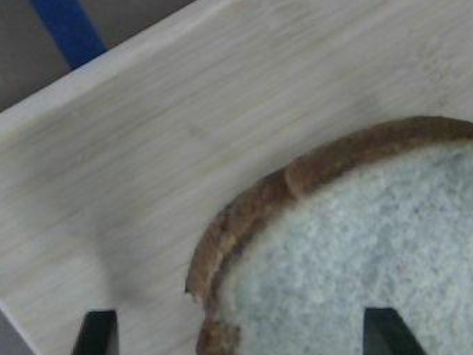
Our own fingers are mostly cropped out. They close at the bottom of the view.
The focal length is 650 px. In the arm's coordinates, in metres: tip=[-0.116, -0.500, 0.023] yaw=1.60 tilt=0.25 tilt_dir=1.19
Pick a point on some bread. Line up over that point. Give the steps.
Bread: at (404, 215)
Spot straight below the gripper: (238, 341)
Error right in the picture: about 0.043 m
Error up in the picture: about 0.028 m
Picture right, in the arm's axes = (cos(yaw), sin(yaw)) = (cos(1.60), sin(1.60)) = (-0.029, 1.000)
Picture up, in the arm's axes = (-sin(yaw), cos(yaw)) = (-1.000, -0.029)
Move = error right * picture right + error up * picture up = 0.043 * (-0.029, 1.000) + 0.028 * (-1.000, -0.029) = (-0.029, 0.042) m
Target = tip + move = (-0.116, -0.500) + (-0.029, 0.042) = (-0.145, -0.458) m
Length of the move = sqrt((-0.029)^2 + 0.042^2) = 0.051 m
Lined up before moving (within 0.02 m)? 0.051 >= 0.02, so no
